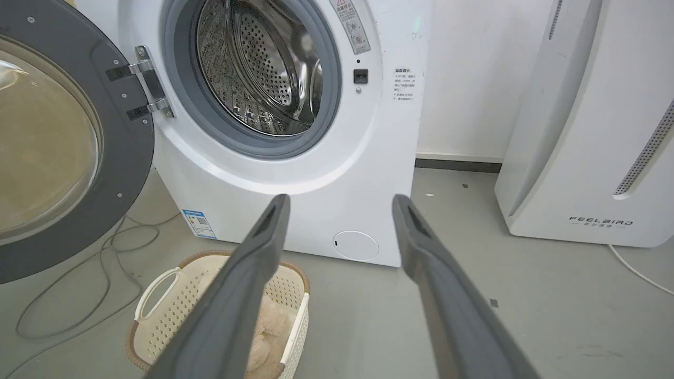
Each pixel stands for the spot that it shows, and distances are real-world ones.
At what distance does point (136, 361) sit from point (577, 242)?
3.394 feet

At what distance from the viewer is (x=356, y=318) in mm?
584

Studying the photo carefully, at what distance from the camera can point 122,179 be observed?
0.491 meters

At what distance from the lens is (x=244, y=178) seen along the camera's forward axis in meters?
0.603

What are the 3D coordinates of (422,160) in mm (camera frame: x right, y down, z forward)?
(341, -100, 1010)

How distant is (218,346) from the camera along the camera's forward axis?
5.8 centimetres

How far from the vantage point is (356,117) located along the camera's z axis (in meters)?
0.452

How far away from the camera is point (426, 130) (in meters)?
0.931

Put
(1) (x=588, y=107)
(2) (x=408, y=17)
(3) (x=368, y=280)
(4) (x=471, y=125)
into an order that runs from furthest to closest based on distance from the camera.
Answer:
(4) (x=471, y=125), (3) (x=368, y=280), (1) (x=588, y=107), (2) (x=408, y=17)

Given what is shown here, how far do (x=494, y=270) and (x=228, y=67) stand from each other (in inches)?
33.21

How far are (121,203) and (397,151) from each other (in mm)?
544

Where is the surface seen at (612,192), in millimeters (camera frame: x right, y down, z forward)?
(628, 15, 558)

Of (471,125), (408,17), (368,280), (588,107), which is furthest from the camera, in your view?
(471,125)

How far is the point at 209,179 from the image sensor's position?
612 millimetres

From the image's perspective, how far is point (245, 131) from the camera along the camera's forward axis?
593mm

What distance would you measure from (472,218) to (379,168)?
49.1cm

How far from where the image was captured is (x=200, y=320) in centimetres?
6.1

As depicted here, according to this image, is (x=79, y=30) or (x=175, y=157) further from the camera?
(x=175, y=157)

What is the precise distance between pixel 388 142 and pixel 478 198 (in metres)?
0.596

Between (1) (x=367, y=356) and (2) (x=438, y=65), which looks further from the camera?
(2) (x=438, y=65)

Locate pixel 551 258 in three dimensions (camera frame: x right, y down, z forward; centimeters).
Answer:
(56.8, 19.0, 66.2)

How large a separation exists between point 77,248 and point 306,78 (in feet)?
2.239
